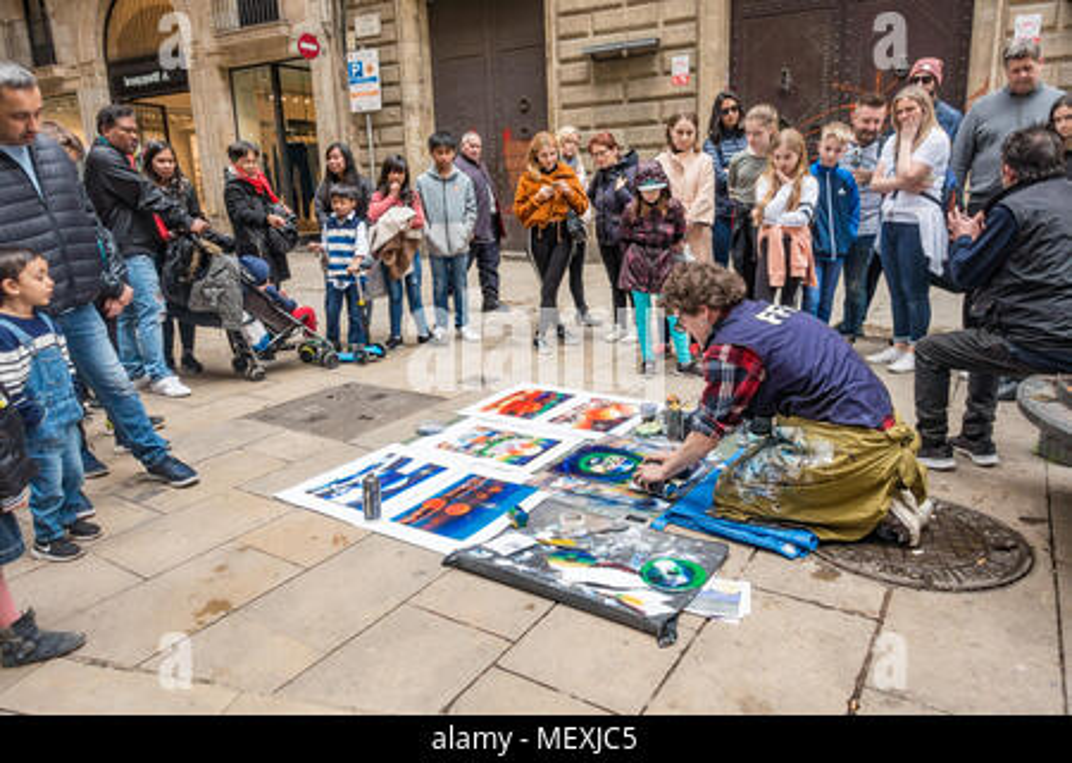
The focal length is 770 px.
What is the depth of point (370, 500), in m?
3.60
